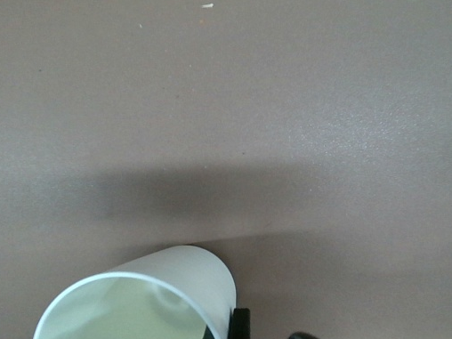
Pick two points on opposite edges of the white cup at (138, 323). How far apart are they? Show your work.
Physical size ≈ 7.7 cm
Edge pixels: (41, 318), (227, 329)
Apparent size = √((227 − 41)² + (329 − 318)²) = 186 px
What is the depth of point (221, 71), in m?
0.193
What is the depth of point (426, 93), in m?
0.185
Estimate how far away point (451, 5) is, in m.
0.180
